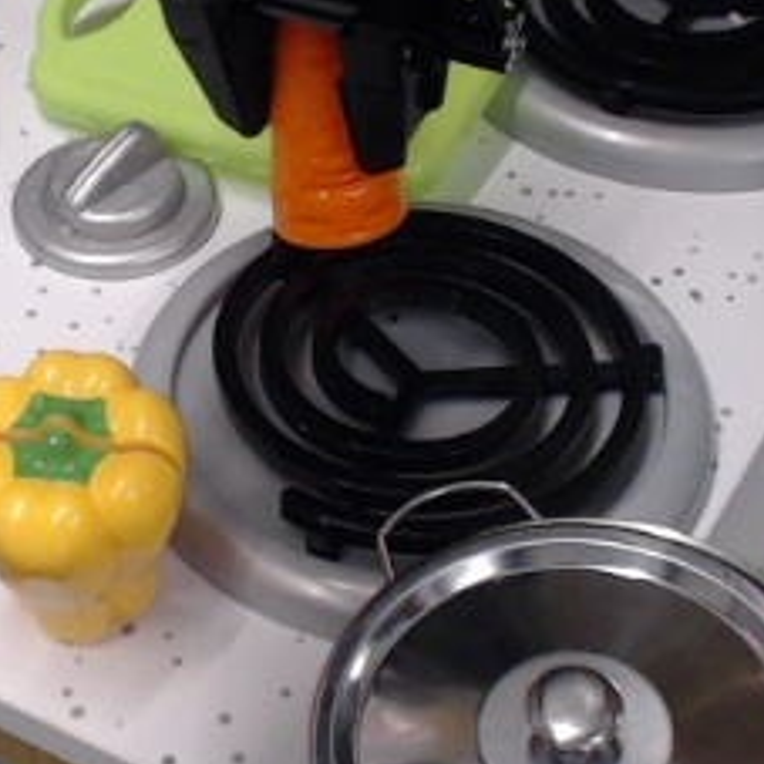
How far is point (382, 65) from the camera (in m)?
0.434
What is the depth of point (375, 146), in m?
0.460
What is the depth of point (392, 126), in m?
0.450
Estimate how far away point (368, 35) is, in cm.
43.0
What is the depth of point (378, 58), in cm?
43.3
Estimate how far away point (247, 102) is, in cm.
48.4
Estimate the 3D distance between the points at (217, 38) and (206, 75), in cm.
1.2
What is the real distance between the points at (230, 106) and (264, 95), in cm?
1.6
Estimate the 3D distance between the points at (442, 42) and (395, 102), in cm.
1.7
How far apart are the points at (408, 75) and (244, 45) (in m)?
0.053
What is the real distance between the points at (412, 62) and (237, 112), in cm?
6.0
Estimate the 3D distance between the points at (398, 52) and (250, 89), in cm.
6.3
